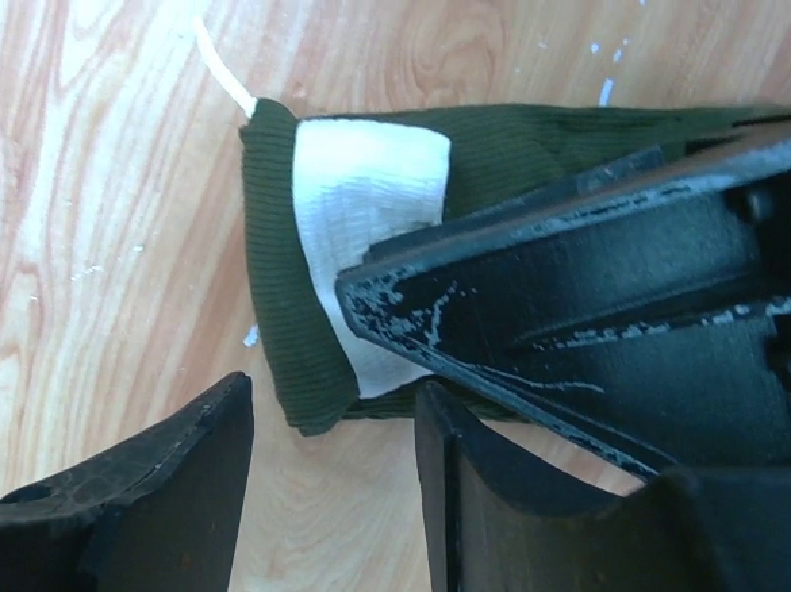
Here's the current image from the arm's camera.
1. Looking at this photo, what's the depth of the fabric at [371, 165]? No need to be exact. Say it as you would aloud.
Fifteen centimetres.
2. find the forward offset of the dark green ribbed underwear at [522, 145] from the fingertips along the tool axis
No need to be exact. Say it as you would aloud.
Six centimetres.
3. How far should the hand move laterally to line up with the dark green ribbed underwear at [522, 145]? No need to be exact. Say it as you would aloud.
Five centimetres right.
